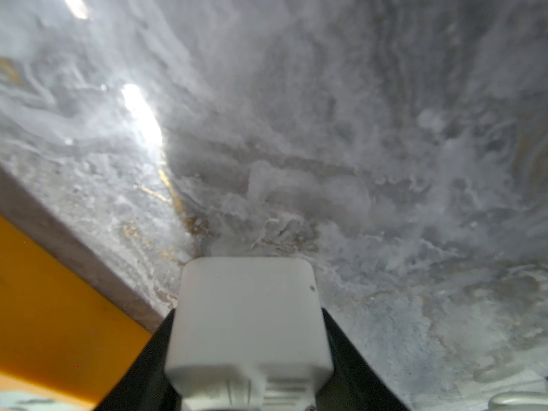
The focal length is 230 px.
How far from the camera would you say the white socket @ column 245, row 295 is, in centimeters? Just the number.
7.3
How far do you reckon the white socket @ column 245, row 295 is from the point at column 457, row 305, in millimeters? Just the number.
103
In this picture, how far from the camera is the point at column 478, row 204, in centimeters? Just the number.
7.4
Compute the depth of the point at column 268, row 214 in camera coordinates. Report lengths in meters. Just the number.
0.069
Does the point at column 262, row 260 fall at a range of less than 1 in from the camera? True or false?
False.
